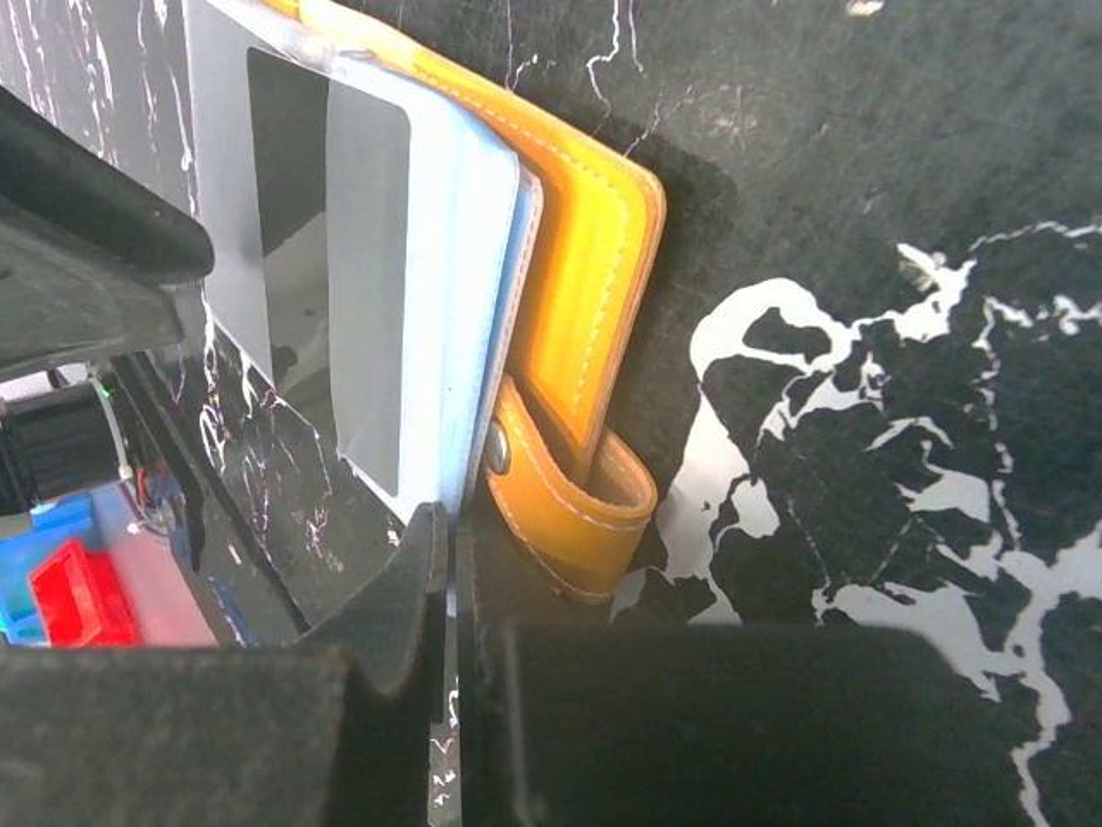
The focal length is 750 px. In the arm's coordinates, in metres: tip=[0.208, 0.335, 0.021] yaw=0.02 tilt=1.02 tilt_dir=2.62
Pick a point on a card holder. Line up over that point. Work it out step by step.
Card holder: pixel (574, 490)
Spot straight below the gripper: (489, 504)
Gap right in the picture ≈ 0.040 m
Gap up in the picture ≈ 0.025 m
Picture right, in the arm's axes = (cos(yaw), sin(yaw)) = (cos(0.02), sin(0.02)) = (1.000, 0.020)
Picture up, in the arm's axes = (-sin(yaw), cos(yaw)) = (-0.020, 1.000)
Move = gap right * picture right + gap up * picture up = 0.040 * (1.000, 0.020) + 0.025 * (-0.020, 1.000) = (0.040, 0.026) m
Goal = tip + move = (0.208, 0.335) + (0.040, 0.026) = (0.248, 0.361) m
Length of the move = sqrt(0.040^2 + 0.026^2) = 0.048 m
Lined up before the move (within 0.02 m)? 0.048 >= 0.02, so no
